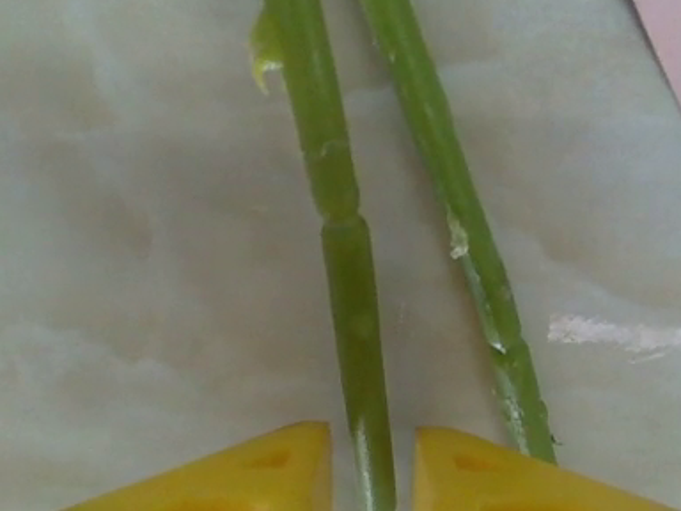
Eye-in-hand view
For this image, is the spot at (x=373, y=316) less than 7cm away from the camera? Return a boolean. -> false
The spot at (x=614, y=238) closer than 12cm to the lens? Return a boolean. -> true
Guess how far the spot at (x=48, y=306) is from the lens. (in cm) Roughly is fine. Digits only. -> 9
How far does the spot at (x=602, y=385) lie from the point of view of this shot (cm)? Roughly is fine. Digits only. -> 9
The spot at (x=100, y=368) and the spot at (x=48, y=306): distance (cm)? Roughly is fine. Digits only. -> 1
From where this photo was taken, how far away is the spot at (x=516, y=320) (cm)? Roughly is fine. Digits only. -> 9
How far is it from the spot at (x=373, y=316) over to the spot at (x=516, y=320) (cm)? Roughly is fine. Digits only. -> 2
